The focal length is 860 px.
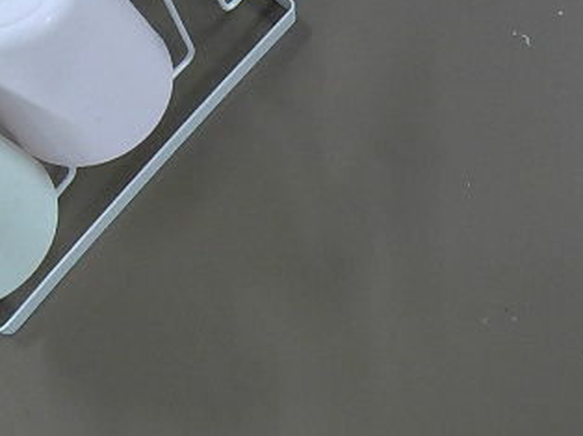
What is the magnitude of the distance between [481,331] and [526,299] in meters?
0.029

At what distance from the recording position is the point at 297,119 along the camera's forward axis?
0.470 metres

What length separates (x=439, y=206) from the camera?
45.4 centimetres

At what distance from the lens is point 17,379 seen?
17.35 inches

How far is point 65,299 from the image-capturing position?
45.0 centimetres

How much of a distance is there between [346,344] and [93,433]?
0.427ft

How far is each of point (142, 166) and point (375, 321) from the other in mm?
147

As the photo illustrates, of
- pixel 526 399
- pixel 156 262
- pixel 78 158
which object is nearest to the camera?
pixel 78 158

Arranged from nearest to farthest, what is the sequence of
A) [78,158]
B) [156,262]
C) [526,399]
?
1. [78,158]
2. [526,399]
3. [156,262]

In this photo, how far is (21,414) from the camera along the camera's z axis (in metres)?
0.436

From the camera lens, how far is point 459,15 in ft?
1.580

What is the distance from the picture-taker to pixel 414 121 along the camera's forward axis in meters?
0.467

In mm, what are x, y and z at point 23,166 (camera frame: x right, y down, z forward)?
(-105, -20, 358)

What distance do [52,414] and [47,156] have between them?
0.136 meters

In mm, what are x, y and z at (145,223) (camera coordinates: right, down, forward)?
(-74, 3, 458)

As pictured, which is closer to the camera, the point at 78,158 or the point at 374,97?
the point at 78,158

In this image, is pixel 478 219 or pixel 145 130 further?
pixel 478 219

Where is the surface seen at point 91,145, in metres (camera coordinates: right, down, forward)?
(-0.080, -0.029, 0.365)

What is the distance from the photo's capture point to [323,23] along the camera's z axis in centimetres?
48.4

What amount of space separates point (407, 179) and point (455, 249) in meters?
0.046

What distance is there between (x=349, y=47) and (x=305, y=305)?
14.5 centimetres

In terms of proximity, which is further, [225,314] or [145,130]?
[225,314]

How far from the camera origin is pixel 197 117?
0.471 metres
